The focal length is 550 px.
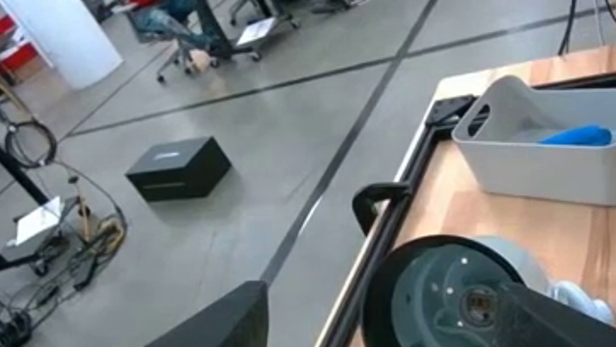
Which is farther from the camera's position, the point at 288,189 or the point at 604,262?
the point at 288,189

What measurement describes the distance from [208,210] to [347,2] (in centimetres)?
227.5

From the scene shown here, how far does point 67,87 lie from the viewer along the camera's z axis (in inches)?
219.66

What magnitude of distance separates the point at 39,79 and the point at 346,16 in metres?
3.364

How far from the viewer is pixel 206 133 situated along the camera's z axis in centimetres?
354.5

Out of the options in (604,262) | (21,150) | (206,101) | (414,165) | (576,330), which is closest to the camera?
(576,330)

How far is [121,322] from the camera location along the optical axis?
2.348 meters

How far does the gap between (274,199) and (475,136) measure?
1954 millimetres

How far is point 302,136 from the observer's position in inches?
115.08

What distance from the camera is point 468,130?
659 millimetres

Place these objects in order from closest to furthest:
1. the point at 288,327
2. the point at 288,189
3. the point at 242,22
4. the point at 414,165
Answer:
the point at 414,165
the point at 288,327
the point at 288,189
the point at 242,22

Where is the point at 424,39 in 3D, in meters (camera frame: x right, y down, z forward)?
(0.670, -0.762, 3.184)

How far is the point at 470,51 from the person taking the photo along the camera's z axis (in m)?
2.819

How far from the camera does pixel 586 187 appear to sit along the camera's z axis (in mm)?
538

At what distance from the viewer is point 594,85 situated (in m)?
0.707

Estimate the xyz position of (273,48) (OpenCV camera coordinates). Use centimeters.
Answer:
(-26.1, -94.5, 427.8)

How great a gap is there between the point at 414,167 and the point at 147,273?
6.880ft

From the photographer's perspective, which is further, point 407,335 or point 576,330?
point 407,335

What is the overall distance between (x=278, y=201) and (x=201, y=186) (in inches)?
21.21

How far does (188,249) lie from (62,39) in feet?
10.311

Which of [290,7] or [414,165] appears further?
[290,7]

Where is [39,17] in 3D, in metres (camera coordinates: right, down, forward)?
(-2.218, -1.284, 4.728)

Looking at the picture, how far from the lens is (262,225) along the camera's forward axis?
243.6cm
